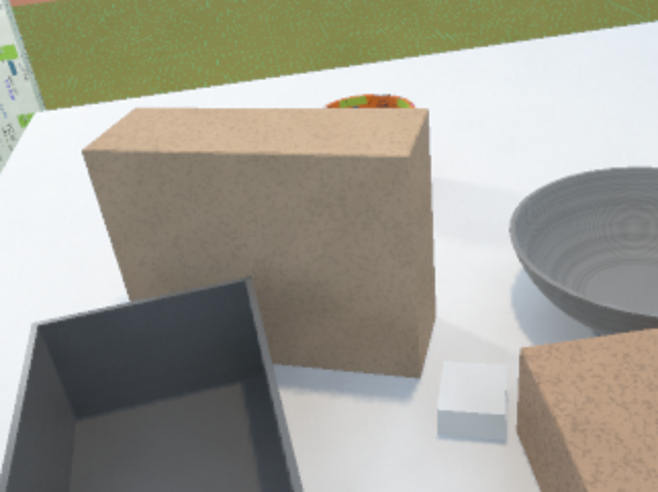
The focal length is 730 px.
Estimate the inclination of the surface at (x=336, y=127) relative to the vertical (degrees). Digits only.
90

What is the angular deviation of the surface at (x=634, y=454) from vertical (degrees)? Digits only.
90

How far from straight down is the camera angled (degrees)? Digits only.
59

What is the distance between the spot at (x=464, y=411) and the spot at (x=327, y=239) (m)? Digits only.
0.106

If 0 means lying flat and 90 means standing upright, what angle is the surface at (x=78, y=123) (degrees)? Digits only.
0

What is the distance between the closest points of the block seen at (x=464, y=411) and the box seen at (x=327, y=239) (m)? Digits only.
0.014

